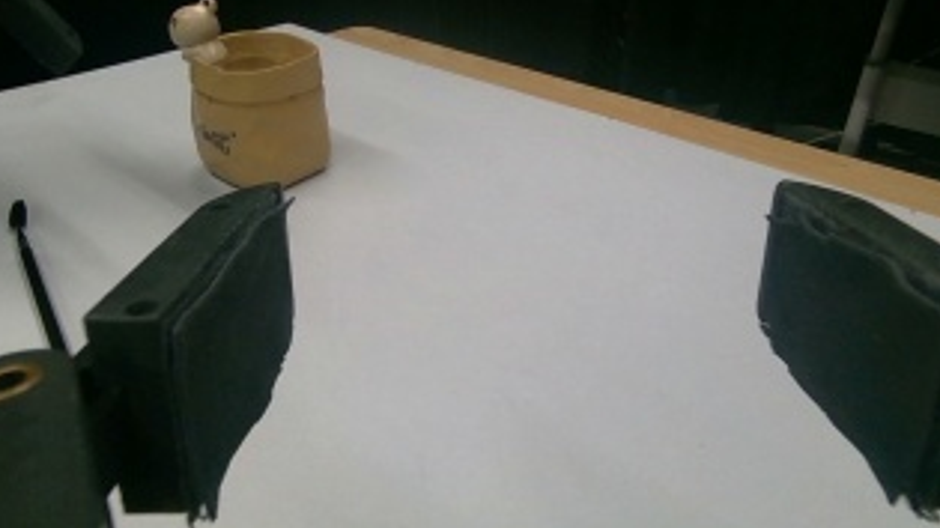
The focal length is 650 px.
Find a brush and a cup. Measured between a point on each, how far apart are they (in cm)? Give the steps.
Brush: pixel (34, 261), depth ≈ 31.7 cm
Cup: pixel (258, 111), depth ≈ 35.9 cm
Difference across the image ≈ 12.4 cm
Depth difference = 35.9 - 31.7 = 4.2 cm
Total distance = √(difference across the image² + depth difference²) = √(12.4² + 4.2²) = 13.1 cm
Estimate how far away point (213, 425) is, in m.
0.070
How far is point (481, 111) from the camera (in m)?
0.501
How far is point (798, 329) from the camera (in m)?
0.084
